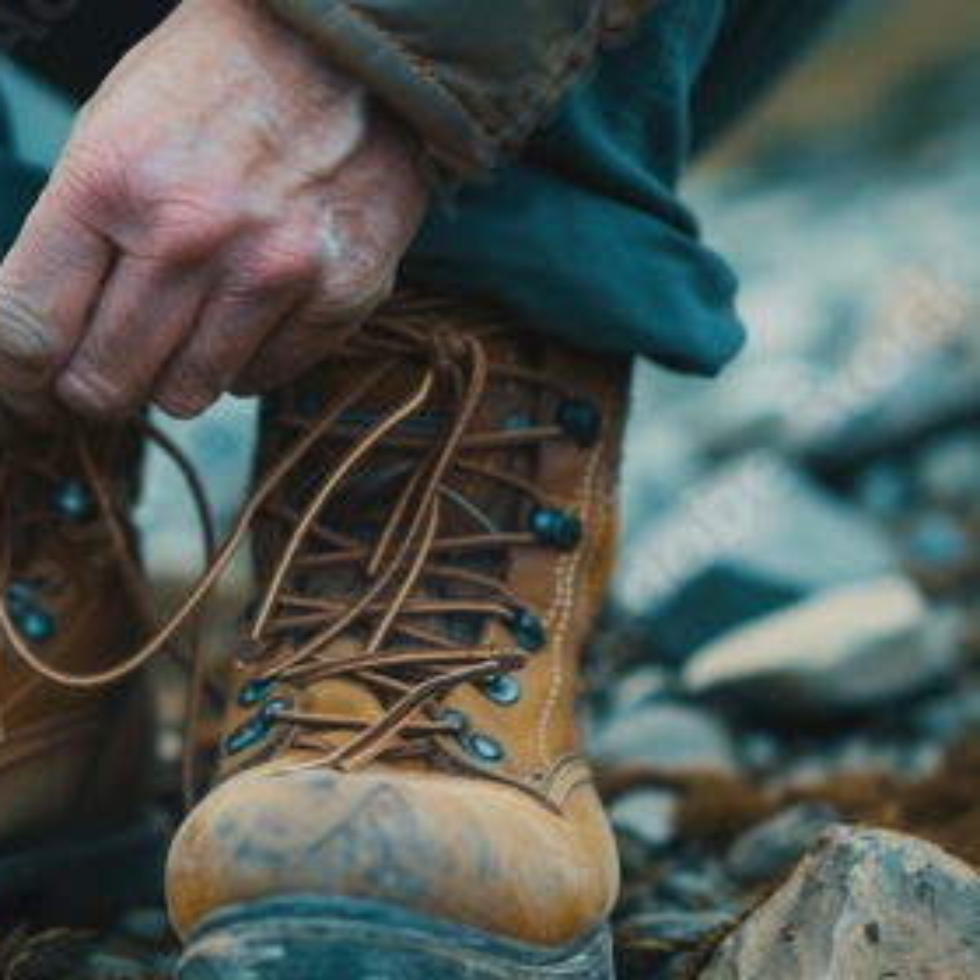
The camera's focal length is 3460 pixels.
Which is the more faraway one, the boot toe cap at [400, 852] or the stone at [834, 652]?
the stone
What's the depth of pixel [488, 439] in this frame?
0.947 meters
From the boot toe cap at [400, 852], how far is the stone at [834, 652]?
0.514 meters
